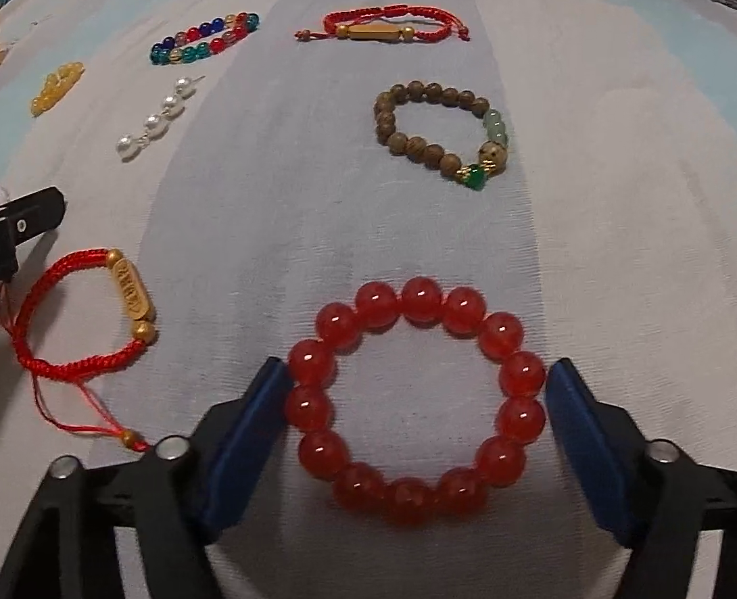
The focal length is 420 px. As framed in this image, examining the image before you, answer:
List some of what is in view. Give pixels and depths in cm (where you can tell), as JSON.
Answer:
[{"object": "red bead bracelet", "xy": [416, 401]}, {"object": "brown wooden bracelet", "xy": [440, 134]}, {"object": "gold charm", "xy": [129, 293], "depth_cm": 12.6}]

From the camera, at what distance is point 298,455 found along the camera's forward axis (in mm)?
103

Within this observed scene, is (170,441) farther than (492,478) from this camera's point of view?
No

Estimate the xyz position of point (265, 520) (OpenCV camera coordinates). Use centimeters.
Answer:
(-2.9, 5.8, 9.7)

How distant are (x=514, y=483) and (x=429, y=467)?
2.3cm

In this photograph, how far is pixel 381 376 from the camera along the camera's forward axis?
114mm

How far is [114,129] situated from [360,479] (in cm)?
20.4

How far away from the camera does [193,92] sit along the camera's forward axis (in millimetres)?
185

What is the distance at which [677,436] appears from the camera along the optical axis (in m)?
0.094

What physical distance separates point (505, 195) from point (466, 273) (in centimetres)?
3.7

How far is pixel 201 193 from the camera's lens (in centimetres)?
15.0

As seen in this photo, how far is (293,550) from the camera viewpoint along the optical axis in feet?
0.304

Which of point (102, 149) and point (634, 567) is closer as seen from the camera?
point (634, 567)

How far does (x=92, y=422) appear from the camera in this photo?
108mm

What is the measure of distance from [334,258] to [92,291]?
94 mm

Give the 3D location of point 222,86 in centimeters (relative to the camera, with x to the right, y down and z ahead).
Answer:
(-8.0, -10.7, 18.7)

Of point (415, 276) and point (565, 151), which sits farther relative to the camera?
point (565, 151)

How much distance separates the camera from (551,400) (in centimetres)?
10.2
